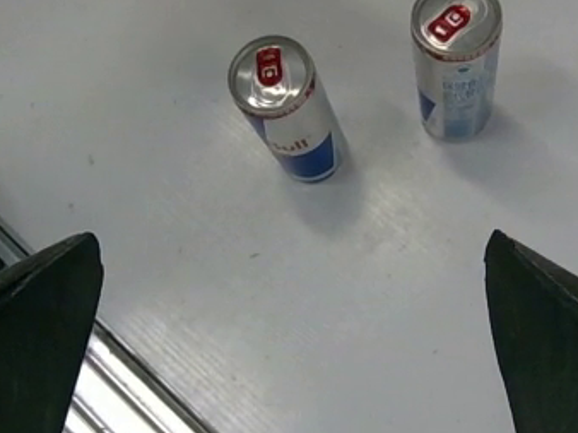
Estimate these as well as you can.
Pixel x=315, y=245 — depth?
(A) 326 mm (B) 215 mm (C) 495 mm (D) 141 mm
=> C
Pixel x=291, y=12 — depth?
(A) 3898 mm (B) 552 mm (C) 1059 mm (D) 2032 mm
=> B
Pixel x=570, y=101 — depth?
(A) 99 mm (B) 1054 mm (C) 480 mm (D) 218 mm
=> C
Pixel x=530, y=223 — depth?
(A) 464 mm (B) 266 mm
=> A
